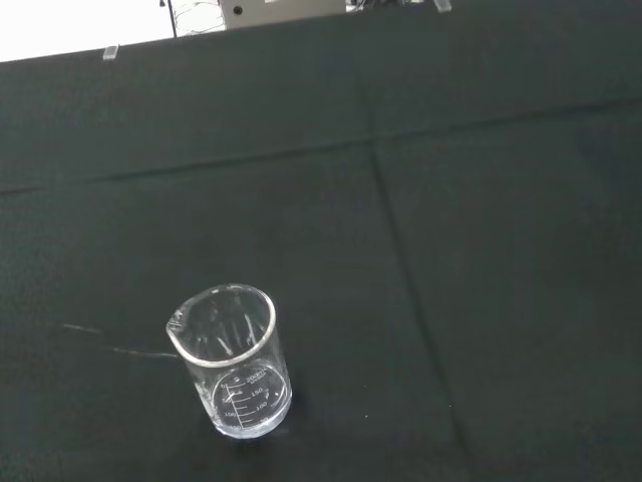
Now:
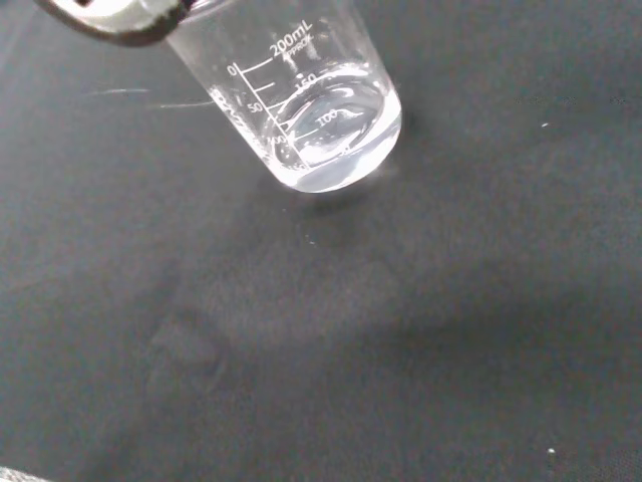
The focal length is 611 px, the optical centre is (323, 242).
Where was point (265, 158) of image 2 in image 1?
[213, 417]
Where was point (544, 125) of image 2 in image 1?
[366, 416]
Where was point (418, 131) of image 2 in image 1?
[300, 406]
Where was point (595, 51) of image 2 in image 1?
[390, 377]
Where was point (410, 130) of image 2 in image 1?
[295, 404]
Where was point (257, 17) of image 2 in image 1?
[243, 365]
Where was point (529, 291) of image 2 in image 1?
out of view
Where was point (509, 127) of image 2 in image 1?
[349, 414]
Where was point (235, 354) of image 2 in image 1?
out of view
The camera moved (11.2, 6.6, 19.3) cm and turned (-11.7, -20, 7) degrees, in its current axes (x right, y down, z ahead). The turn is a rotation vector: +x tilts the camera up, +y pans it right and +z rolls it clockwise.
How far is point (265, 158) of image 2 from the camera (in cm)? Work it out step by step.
Match in image 1: (213, 417)
Lens distortion: small
With the camera's turn undone = (213, 417) rotated by (11.7, 20, -7) degrees = (443, 286)
Disparity in x = 443 − 265 = 178 px
Pixels from centre = 443 − 323 = 120 px
Depth = (focal length × move right − pixels from centre × move ahead) / disparity = (611 × 11.2 − 120 × 19.3) / 178 = (6843.2 − 2316) / 178 = 4527.2 / 178 = 25.4 cm
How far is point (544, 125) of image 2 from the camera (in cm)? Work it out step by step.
Match in image 1: (366, 416)
Lens distortion: small
With the camera's turn undone = (366, 416) rotated by (11.7, 20, -7) degrees = (605, 275)
Disparity in y = 275 − 125 = 150 px
Pixels from centre = 275 − 242 = 33 px
Depth = (focal length × move down − pixels from centre × move ahead) / disparity = (611 × 6.6 − 33 × 19.3) / 150 = (4032.6 − 636.9) / 150 = 3395.7 / 150 = 22.6 cm
